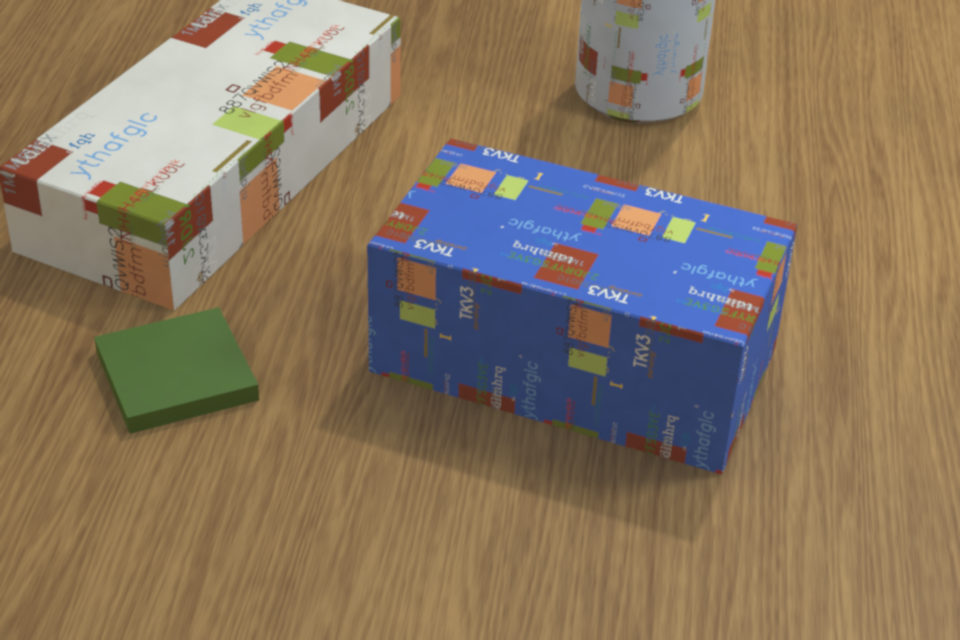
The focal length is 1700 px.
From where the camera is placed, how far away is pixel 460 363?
708 millimetres

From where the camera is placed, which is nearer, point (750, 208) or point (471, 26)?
point (750, 208)

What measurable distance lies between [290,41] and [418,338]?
218 millimetres

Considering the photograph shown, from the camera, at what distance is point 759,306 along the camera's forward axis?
26.19 inches

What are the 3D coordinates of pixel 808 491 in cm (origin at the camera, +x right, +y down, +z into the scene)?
(13.2, 6.9, 68.4)

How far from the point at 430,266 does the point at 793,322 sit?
18.4 centimetres

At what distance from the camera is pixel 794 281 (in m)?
0.792

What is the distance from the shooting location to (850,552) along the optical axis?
2.161 ft

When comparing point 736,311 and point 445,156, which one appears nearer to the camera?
point 736,311

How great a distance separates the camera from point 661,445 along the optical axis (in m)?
0.692

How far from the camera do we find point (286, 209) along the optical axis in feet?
2.704

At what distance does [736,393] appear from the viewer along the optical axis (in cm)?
66.4

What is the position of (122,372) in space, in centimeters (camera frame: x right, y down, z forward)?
(-15.0, 2.2, 71.4)

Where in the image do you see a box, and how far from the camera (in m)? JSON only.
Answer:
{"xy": [200, 143], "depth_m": 0.780}

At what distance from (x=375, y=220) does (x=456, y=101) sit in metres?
0.116

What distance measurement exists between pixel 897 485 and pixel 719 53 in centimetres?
34.3

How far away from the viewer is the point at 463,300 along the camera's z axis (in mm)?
687

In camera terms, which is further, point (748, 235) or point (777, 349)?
point (777, 349)
